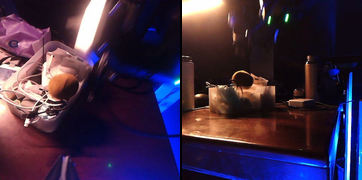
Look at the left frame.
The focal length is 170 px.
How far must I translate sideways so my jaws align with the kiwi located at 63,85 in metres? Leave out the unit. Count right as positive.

-0.031

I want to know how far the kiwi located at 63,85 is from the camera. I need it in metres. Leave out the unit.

0.363

